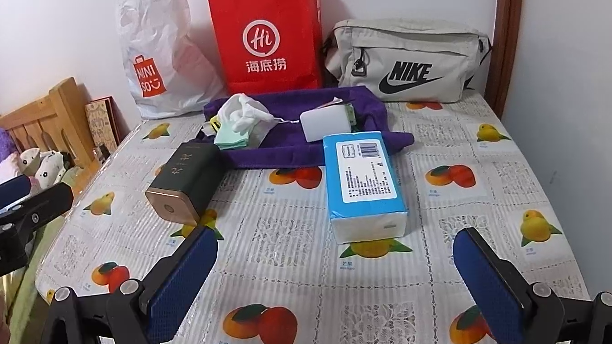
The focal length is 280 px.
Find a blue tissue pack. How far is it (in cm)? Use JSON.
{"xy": [366, 207], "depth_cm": 30.7}
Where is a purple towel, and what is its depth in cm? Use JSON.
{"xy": [285, 149], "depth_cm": 43.2}
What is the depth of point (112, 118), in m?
0.768
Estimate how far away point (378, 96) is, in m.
0.603
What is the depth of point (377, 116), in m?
0.504
